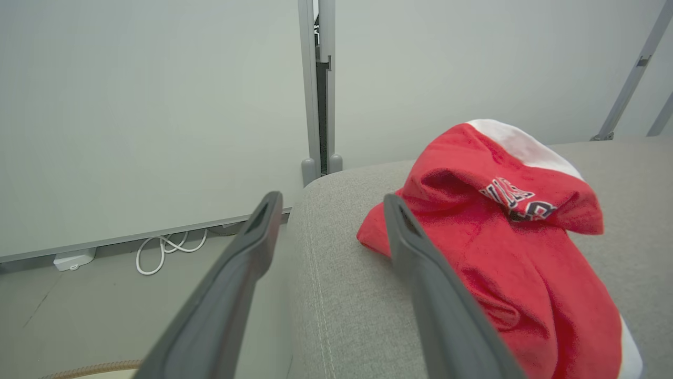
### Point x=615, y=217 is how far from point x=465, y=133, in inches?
10.4

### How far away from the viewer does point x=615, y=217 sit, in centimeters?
30.7

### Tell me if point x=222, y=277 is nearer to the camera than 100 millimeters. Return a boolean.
True

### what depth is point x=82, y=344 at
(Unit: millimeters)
534

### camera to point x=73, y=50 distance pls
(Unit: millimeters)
463

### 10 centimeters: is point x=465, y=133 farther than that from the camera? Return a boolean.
True

